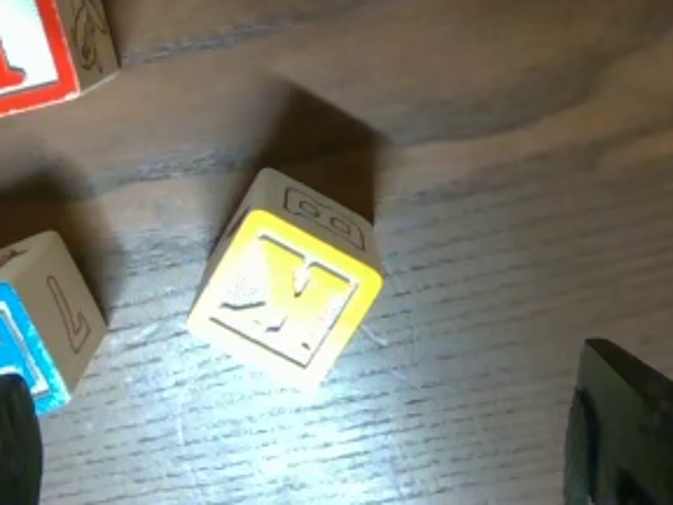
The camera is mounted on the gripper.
Question: Going by the photo, to move the blue-bordered wooden cube @ (12, 321) to where the yellow block @ (293, 291) is, would you go right or left?
Answer: right

Question: Given a maximum jaw aperture of 0.01 m, is the yellow block @ (293, 291) narrow enough to be grasped between the jaws?
Answer: Nope

